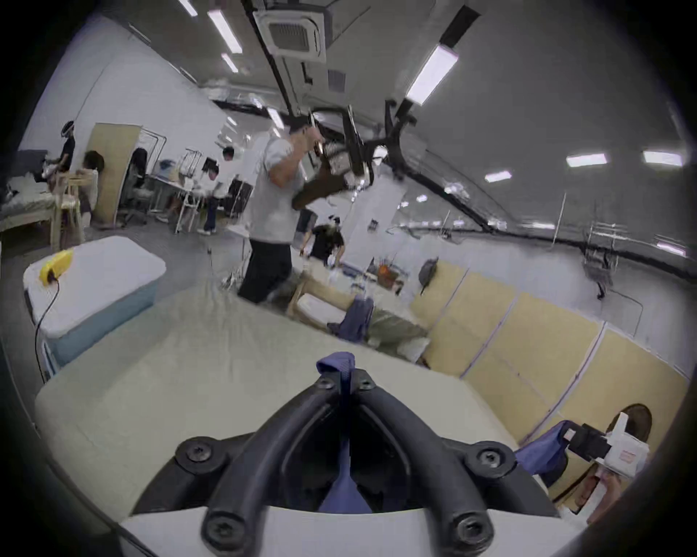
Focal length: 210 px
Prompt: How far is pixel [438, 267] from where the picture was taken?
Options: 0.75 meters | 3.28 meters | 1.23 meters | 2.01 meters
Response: 3.28 meters

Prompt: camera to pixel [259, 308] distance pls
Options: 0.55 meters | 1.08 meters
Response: 1.08 meters

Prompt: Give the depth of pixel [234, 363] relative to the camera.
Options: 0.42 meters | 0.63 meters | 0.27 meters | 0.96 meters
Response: 0.63 meters

